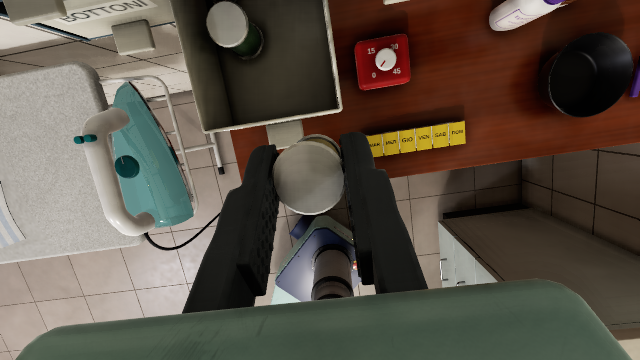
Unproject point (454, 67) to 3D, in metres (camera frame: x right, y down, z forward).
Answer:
(0.243, -0.203, 0.495)

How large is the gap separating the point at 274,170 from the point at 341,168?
0.025 meters

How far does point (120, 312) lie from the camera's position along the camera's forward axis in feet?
5.535

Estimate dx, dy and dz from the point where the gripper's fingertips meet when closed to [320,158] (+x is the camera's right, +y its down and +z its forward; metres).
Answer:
(0.005, 0.014, -0.034)

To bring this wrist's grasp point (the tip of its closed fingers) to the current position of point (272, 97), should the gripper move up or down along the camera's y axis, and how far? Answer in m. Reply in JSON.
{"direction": "up", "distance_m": 0.049}

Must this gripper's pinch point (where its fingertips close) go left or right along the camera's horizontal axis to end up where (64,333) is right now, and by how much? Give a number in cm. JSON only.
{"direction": "left", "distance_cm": 3.7}

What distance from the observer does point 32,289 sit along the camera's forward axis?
1.677 metres

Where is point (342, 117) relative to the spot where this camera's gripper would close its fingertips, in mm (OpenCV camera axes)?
(47, -98, 391)

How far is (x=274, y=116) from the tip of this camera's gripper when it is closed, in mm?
115

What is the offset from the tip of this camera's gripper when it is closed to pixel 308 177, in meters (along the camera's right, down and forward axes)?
(0.000, 0.021, -0.033)

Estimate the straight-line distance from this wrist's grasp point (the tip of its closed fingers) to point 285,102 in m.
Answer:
0.113

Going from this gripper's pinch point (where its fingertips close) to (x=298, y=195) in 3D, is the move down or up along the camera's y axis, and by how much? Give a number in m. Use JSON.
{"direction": "down", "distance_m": 0.027}

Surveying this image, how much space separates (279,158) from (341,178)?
0.024m

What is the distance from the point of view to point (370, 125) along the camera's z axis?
52.5 cm

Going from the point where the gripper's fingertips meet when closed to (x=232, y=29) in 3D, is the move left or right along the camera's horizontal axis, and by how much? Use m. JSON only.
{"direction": "left", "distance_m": 0.053}

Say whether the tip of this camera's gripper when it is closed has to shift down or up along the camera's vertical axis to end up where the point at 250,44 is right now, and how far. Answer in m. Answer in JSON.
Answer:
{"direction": "up", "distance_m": 0.078}

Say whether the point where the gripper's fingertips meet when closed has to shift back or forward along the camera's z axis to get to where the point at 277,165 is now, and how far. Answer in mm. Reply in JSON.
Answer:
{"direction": "back", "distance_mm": 33}

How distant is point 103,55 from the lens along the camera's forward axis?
0.680 metres

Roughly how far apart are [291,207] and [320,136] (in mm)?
48

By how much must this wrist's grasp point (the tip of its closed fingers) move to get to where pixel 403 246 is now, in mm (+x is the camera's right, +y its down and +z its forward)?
(24, 37, -68)
